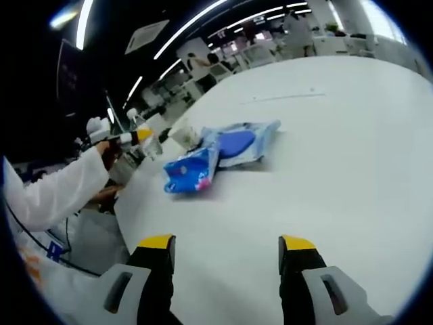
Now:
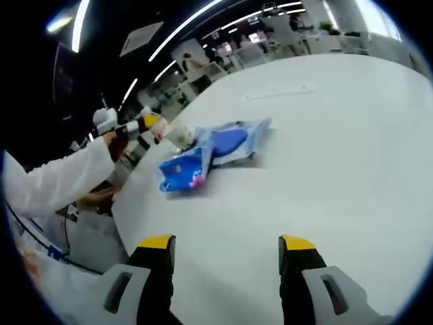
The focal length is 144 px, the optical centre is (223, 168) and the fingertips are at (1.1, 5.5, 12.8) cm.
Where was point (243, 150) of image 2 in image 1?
[251, 153]
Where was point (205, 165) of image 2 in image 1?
[212, 167]
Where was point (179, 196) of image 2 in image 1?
[184, 197]
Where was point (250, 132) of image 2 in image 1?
[258, 135]
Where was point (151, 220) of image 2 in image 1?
[155, 221]
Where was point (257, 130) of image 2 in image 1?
[265, 133]
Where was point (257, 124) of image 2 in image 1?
[265, 127]
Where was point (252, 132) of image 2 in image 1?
[261, 135]
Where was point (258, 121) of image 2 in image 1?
[266, 124]
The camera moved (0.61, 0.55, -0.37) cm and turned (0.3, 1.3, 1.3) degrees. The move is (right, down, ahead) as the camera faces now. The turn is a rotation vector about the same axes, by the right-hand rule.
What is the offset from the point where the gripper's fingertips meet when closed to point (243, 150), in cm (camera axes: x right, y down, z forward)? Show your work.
Match in image 1: (251, 153)
Lens distortion: small
Corrected for the turn = (251, 153) rotated by (-0.3, -1.3, -1.3) degrees = (247, 153)
Disparity in x = 247 - 243 = 4 px, too small to triangulate
Depth by eye ~ 25.6 cm
Right of the camera ~ 3.7 cm
Down from the camera ~ -3.3 cm
From the fingertips = (right, down, depth) - fingertips = (3.7, -3.3, 25.6) - (1.1, 5.5, 12.8) = (2.6, -8.8, 12.8) cm
Is that point where the fingertips would close? no
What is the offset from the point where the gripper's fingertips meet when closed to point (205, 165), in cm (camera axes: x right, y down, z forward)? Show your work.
Match in image 1: (212, 167)
Lens distortion: small
Corrected for the turn = (212, 167) rotated by (-0.3, -1.3, -1.3) degrees = (209, 168)
Disparity in x = 209 - 205 = 4 px, too small to triangulate
Depth by eye ~ 25.6 cm
Right of the camera = (x - centre x) * depth / focal length = (205 - 223) * 25.6 / 144 = -3.2 cm
Down from the camera = (y - centre y) * depth / focal length = (165 - 168) * 25.6 / 144 = -0.5 cm
From the fingertips = (right, down, depth) - fingertips = (-3.2, -0.5, 25.6) - (1.1, 5.5, 12.8) = (-4.3, -6.0, 12.8) cm
Is that point where the fingertips would close? no
